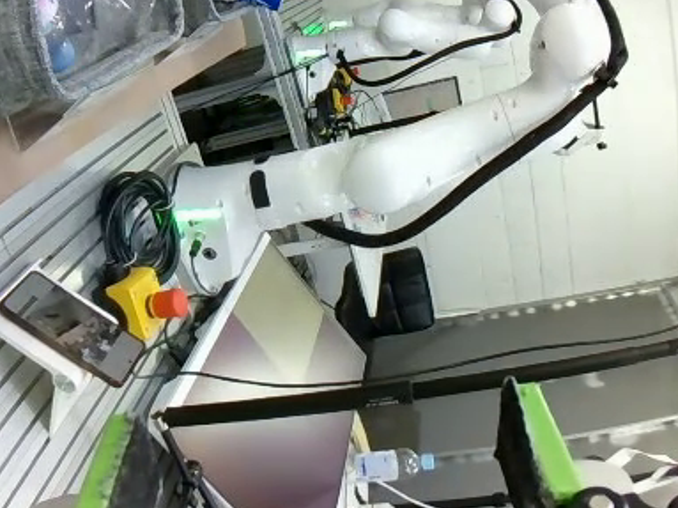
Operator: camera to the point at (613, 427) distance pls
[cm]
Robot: Approximately 316.2 cm.
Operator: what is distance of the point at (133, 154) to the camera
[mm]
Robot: Approximately 908 mm.
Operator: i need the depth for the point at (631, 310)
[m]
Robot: Approximately 4.033 m.
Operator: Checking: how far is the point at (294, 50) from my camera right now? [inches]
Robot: Approximately 79.8 in.
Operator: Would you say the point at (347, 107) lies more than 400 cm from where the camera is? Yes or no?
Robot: No.
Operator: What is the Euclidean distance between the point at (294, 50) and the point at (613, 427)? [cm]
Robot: Approximately 255.0 cm.
